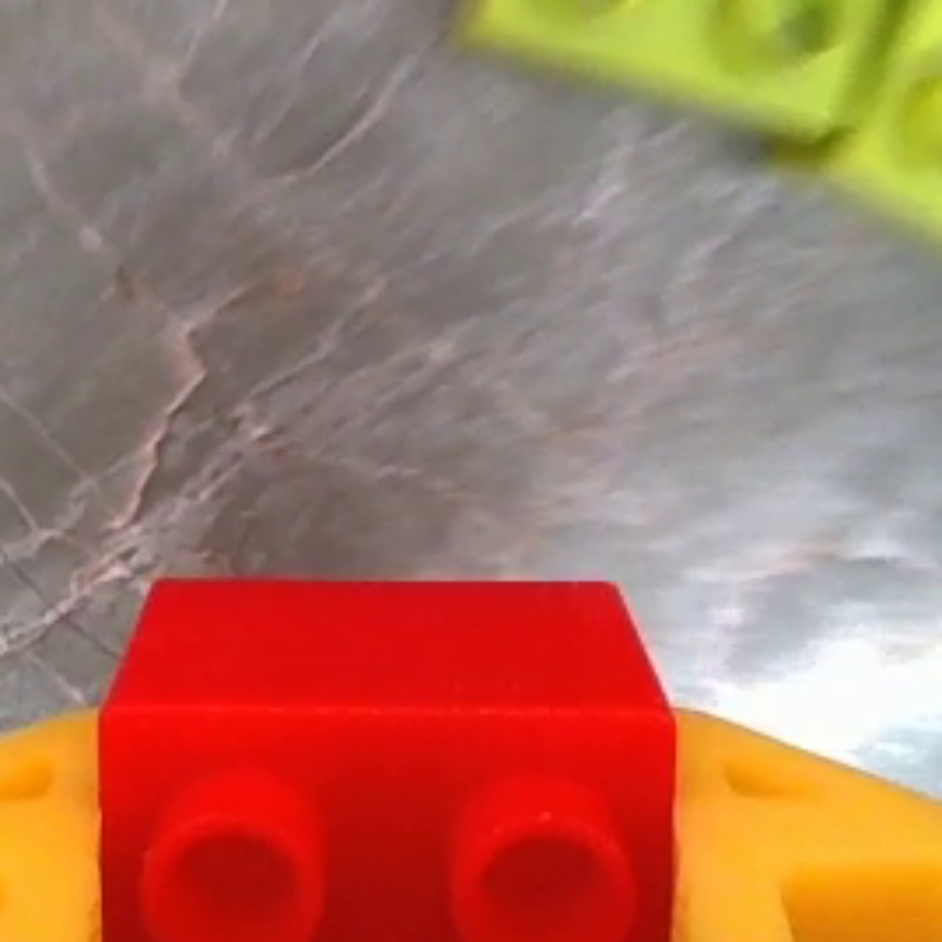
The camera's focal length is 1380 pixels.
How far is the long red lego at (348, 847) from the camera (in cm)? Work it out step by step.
Real size ≈ 3.0 cm
Endpoints: (103, 847), (670, 847)
Size in pixels = 670 − 103 = 567 px
Distance from the camera = focal length × real size ÷ size in pixels = 1380 × 3.0 ÷ 567 = 7.3 cm
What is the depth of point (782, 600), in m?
0.136
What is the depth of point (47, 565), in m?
0.130
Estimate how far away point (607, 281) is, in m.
0.132
